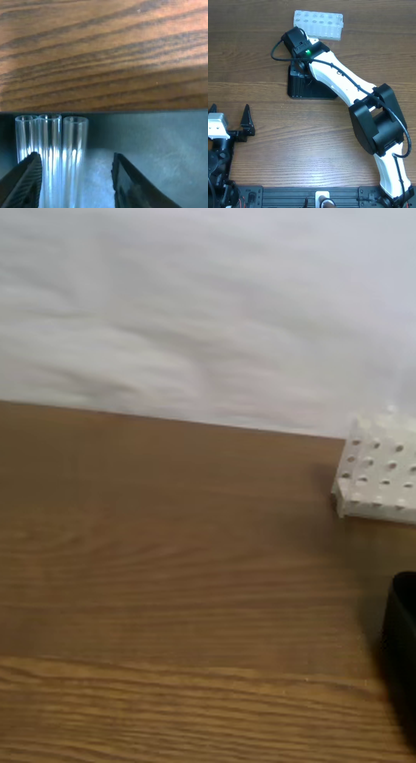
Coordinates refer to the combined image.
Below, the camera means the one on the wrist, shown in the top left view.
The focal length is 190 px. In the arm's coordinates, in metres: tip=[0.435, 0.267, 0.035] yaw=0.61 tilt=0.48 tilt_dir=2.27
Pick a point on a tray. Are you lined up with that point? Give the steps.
Tray: pixel (181, 151)
Where the gripper would land: (84, 138)
Offset right in the picture ≈ 0.070 m
Offset up in the picture ≈ -0.008 m
Picture right, in the arm's axes = (cos(yaw), sin(yaw)) = (cos(0.61), sin(0.61)) = (0.820, 0.573)
Picture up, in the arm's axes = (-sin(yaw), cos(yaw)) = (-0.573, 0.820)
Move = offset right × picture right + offset up × picture up = 0.070 × (0.820, 0.573) + (-0.008) × (-0.573, 0.820) = (0.062, 0.034) m
Target = tip + move = (0.435, 0.267) + (0.062, 0.034) = (0.497, 0.301) m
Length of the move = √(0.062² + 0.034²) = 0.071 m
Lined up (within 0.02 m)? 0.071 ≥ 0.02, so no
